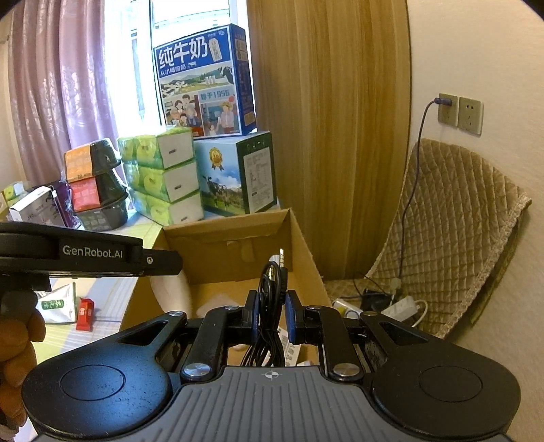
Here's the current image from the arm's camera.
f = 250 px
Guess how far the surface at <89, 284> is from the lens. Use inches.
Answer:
Approx. 18.1 in.
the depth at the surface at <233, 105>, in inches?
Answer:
Approx. 20.5 in.
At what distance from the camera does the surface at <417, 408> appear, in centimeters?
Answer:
Approx. 3.8 cm.
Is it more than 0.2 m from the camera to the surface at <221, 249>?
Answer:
Yes.
